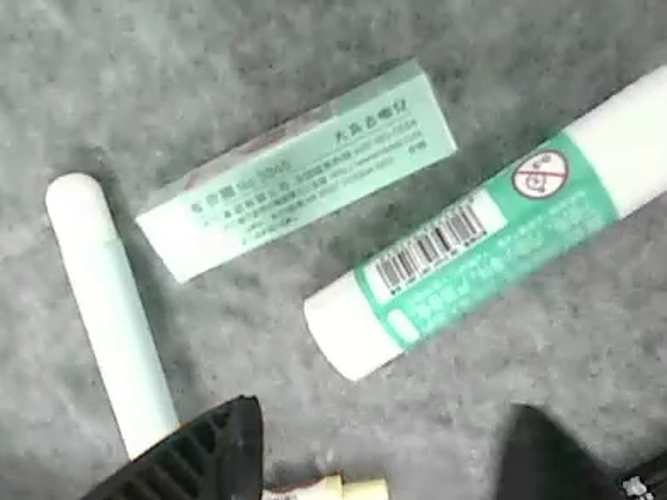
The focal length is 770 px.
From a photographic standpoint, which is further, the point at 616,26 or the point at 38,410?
the point at 38,410

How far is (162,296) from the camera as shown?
16.9 cm

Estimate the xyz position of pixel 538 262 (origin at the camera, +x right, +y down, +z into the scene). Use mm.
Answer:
(39, 2, 146)

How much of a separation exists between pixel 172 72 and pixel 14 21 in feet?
0.104

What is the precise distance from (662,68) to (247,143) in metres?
0.079

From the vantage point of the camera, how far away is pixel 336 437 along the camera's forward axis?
17.8cm

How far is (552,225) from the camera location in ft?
0.466

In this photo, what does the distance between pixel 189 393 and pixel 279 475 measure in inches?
1.17

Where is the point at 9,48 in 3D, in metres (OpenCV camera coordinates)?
(-0.064, -0.040, 0.154)

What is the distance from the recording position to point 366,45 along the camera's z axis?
15.2cm

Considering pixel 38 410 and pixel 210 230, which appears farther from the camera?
pixel 38 410

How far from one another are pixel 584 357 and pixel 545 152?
0.052m

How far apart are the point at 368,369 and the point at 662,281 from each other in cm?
6.6

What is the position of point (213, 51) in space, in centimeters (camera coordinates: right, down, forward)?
(-2.4, -3.9, 15.3)

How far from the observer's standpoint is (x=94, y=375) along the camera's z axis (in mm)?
175

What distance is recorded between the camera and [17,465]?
0.183 metres

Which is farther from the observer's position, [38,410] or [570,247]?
[38,410]

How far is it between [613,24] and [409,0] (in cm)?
3.9

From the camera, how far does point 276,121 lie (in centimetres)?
15.7

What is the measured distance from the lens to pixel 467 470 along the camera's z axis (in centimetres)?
17.9

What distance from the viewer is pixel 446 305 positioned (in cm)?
14.7
